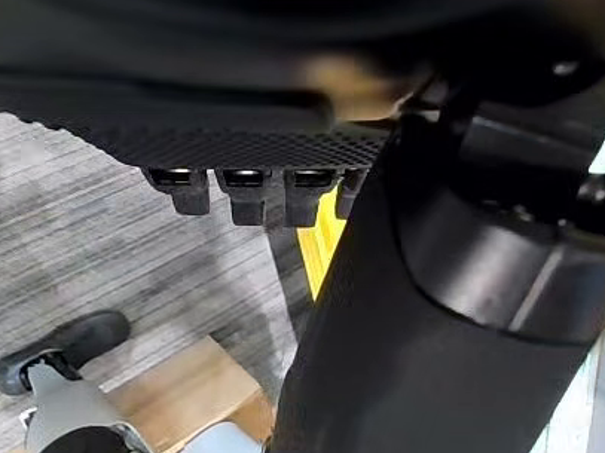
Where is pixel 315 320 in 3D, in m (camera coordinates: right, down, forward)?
(0.002, 0.014, 0.067)

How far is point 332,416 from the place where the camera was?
63mm

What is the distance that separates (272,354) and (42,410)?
0.396 metres

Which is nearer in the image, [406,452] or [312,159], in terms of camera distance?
[406,452]

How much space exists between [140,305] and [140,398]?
0.130 metres

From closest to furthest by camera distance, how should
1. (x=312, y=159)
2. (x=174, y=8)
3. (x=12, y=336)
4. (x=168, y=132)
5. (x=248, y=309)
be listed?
(x=174, y=8) → (x=168, y=132) → (x=312, y=159) → (x=12, y=336) → (x=248, y=309)

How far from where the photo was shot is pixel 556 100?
2.11 inches

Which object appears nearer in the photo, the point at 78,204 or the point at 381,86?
the point at 381,86

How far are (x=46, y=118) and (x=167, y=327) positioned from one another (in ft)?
2.068

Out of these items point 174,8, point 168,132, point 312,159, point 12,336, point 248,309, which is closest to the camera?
point 174,8

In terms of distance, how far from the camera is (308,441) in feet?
0.222

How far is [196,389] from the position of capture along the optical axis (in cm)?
59.6

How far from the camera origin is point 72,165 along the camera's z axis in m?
0.550

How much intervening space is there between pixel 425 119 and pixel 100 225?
592mm

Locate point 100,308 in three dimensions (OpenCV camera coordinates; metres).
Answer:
(-0.278, 0.112, 0.598)

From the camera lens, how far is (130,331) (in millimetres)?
618

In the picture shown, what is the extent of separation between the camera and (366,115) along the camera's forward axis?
6.6 cm

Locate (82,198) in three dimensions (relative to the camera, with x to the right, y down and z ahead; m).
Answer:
(-0.281, -0.035, 0.563)

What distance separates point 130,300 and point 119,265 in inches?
2.13

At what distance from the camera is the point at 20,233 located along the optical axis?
53.6 centimetres

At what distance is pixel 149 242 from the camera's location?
24.18 inches

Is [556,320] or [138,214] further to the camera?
[138,214]

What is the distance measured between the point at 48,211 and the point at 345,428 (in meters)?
0.584
